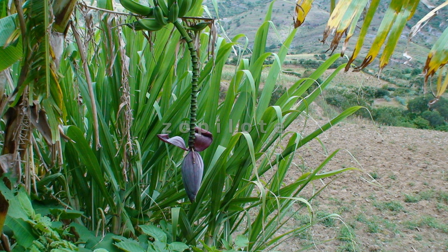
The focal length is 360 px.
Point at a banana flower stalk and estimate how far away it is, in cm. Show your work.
Position in the image: (191, 159)
Edges: (193, 201), (195, 128)
Size in pixels = sqrt((195 - 193)^2 + (201 - 128)^2) = 73 px
Physical size: about 30.0 cm
Depth = focal length * physical size / size in pixels = 360 * 30.0 / 73 = 147.9 cm
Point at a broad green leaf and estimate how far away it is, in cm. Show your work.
Position in the image: (66, 213)
Edges: (49, 211), (81, 214)
Size in pixels = sqrt((81 - 49)^2 + (214 - 211)^2) = 32 px
Physical size: about 14.0 cm
Depth = focal length * physical size / size in pixels = 360 * 14.0 / 32 = 157.5 cm
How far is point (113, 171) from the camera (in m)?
1.776
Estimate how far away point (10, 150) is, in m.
1.433
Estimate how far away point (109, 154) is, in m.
1.736
